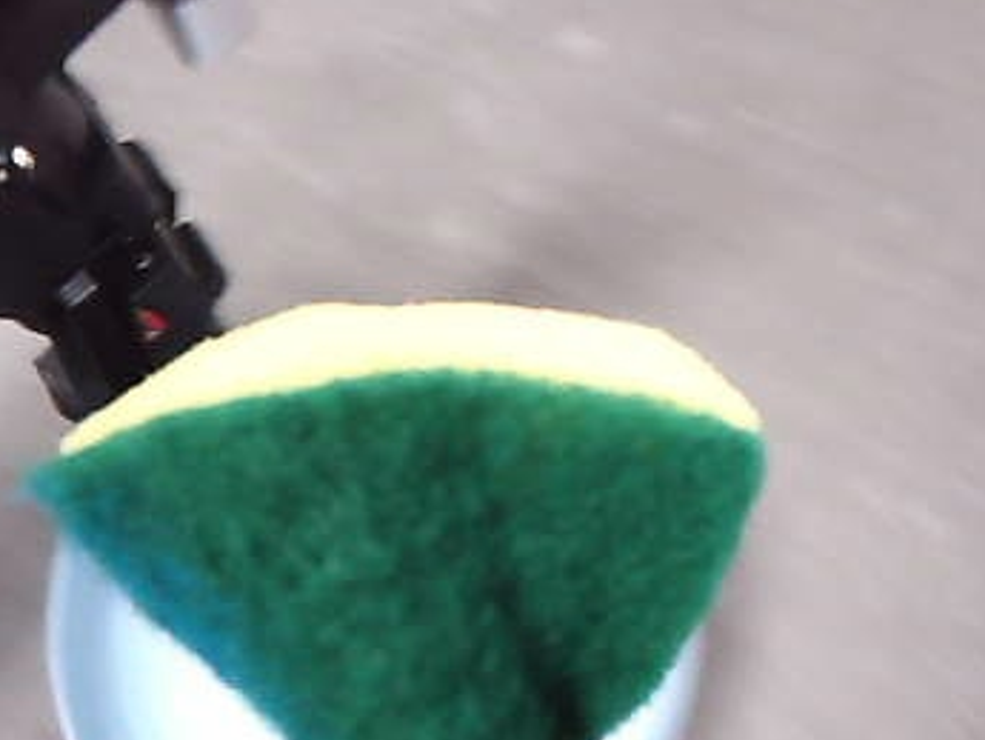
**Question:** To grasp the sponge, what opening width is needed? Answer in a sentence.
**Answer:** Side to side, the width of the sponge is about 4.5 cm.

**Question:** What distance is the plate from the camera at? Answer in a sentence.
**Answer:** The camera's distance to the plate comes out to 45.4 cm.

